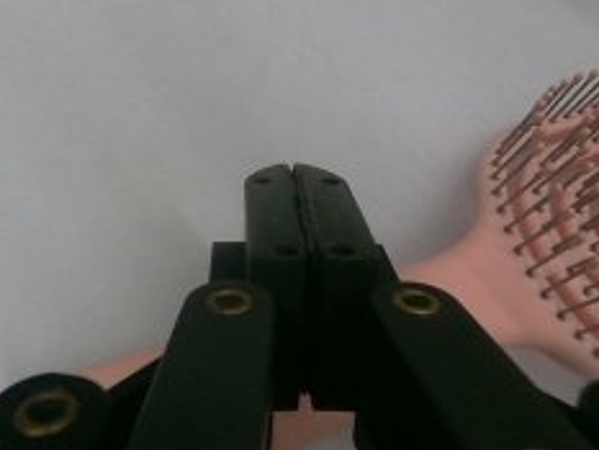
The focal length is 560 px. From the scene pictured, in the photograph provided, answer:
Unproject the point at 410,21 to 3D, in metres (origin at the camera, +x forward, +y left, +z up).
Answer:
(0.166, -0.032, 0.060)

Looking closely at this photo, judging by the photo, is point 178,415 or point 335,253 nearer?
point 178,415

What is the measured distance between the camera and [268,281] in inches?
2.95

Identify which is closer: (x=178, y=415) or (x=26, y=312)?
(x=178, y=415)

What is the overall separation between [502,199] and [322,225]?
0.057 meters

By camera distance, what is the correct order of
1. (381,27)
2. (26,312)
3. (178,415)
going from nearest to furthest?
(178,415)
(26,312)
(381,27)

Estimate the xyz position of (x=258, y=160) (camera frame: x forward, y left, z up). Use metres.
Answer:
(0.139, 0.011, 0.016)

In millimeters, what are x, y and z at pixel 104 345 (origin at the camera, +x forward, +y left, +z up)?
(115, 41, -25)

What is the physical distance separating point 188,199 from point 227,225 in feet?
0.037

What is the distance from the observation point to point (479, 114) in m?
0.156

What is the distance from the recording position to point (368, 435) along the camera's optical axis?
0.073 metres

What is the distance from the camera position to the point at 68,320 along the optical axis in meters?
0.116

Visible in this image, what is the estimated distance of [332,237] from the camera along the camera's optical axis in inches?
3.06

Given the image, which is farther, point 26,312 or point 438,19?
point 438,19

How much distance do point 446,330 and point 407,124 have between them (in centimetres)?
9.5

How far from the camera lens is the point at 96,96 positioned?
13.8cm

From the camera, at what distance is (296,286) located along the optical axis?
75 millimetres

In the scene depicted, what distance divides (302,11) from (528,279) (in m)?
0.100

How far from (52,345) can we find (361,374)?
0.072 meters

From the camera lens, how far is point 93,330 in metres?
0.116

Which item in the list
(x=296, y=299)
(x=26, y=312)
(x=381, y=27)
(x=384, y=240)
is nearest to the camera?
(x=296, y=299)

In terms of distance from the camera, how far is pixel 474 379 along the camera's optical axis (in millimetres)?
57

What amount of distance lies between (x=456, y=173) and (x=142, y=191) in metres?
0.079
